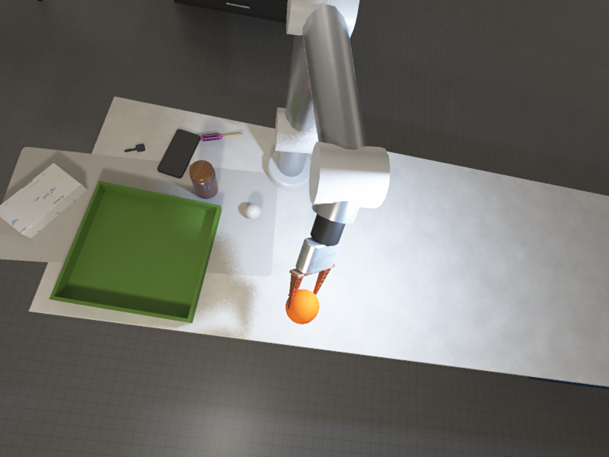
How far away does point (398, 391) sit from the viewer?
4.808ft

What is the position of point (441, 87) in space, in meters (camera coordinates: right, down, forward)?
(0.879, -0.899, 2.097)

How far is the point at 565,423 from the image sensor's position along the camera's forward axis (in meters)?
1.538

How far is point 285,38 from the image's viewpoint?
2.021m

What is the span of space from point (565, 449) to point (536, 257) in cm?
113.7

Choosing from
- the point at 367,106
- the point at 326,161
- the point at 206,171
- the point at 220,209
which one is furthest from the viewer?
the point at 367,106

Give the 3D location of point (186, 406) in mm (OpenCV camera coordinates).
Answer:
(-473, 715, 1319)

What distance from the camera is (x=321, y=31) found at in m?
0.522

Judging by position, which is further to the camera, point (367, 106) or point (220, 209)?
point (367, 106)

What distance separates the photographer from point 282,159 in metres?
0.876

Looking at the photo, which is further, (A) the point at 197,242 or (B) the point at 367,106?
(B) the point at 367,106

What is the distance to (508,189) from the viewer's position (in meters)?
1.088

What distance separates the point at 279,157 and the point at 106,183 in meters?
0.452

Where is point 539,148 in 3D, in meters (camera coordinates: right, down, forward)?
(1.478, -0.500, 2.062)

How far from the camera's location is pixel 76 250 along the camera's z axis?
79.5cm

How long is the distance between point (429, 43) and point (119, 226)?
7.433 feet

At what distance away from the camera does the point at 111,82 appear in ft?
5.686

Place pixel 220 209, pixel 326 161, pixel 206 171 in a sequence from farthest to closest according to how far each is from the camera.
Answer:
pixel 220 209 → pixel 206 171 → pixel 326 161

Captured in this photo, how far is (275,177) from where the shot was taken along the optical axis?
928 millimetres

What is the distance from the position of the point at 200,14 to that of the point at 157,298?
189.5 centimetres

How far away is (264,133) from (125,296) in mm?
593

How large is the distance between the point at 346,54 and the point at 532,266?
34.99 inches
